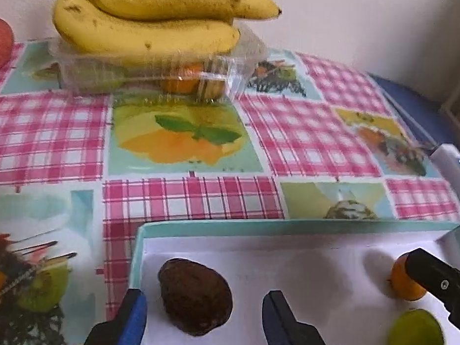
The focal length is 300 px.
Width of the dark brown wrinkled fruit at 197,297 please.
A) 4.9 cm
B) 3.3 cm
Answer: B
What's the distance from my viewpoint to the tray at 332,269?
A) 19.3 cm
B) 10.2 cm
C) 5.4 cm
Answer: A
